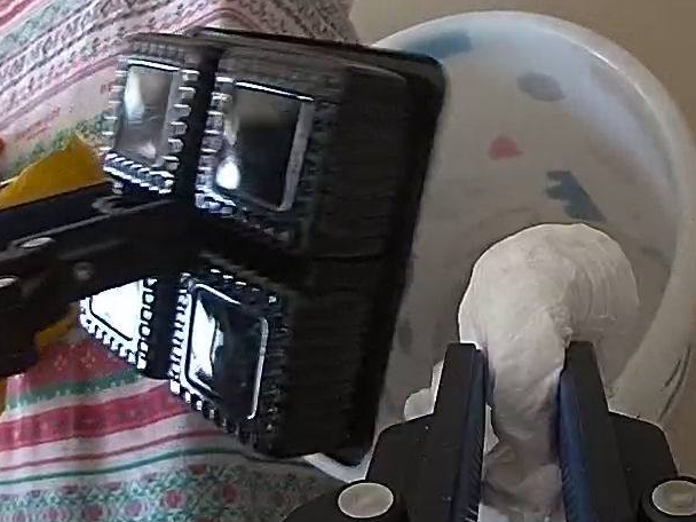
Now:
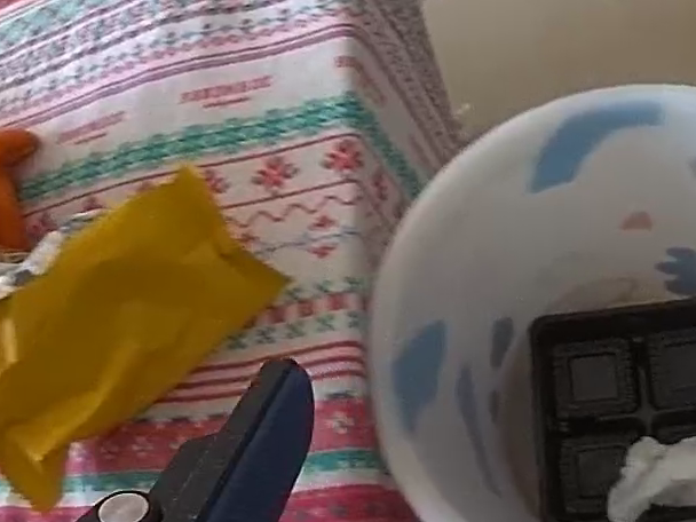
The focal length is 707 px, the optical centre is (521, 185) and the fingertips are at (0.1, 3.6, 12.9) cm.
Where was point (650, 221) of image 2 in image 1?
[516, 146]
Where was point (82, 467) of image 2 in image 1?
[21, 389]
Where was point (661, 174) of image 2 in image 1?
[501, 98]
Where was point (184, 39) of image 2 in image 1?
[105, 42]
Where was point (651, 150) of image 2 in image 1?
[484, 75]
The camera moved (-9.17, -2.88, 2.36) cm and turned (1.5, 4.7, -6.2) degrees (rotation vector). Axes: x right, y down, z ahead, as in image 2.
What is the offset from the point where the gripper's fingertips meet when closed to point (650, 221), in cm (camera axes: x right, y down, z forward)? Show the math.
Same point in image 1: (516, 146)
Lens distortion: small
With the camera's turn undone = (516, 146) rotated by (-1.5, -4.7, 6.2) degrees = (461, 161)
Disparity in x = 461 - 650 = -189 px
Pixels from centre = 461 - 521 = -60 px
Depth = (focal length * move right - pixels from centre * move ahead) / disparity = (707 * (-9.17) - (-60) * 2.36) / (-189) = (-6483.19 - (-141.6)) / (-189) = -6341.59 / (-189) = 33.6 cm
Right of the camera = (x - centre x) * depth / focal length = (650 - 521) * 33.6 / 707 = 6.1 cm
Down from the camera = (y - centre y) * depth / focal length = (221 - 185) * 33.6 / 707 = 1.7 cm
From the fingertips = (right, down, depth) - fingertips = (6.1, 1.7, 33.6) - (0.1, 3.6, 12.9) = (6.0, -1.9, 20.7) cm
Between the fingers? no
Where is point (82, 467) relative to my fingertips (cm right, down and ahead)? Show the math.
Same point in image 1: (21, 389)
Lens distortion: too large to triangulate
Estimated depth ≈ 19.6 cm
Right of the camera ≈ -15.1 cm
Down from the camera ≈ 9.7 cm
From the fingertips = (right, down, depth) - fingertips = (-15.1, 9.7, 19.6) - (0.1, 3.6, 12.9) = (-15.2, 6.1, 6.7) cm
Between the fingers? no
